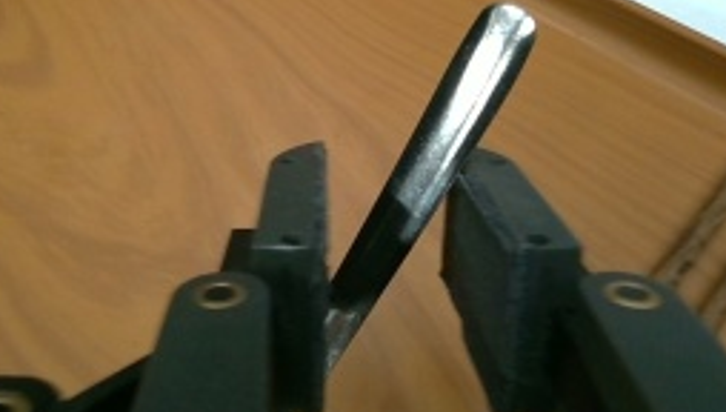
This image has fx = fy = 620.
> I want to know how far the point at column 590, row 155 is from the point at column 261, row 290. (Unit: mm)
119 millimetres
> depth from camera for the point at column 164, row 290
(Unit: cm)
15.9 centimetres
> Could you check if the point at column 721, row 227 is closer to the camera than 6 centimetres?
no
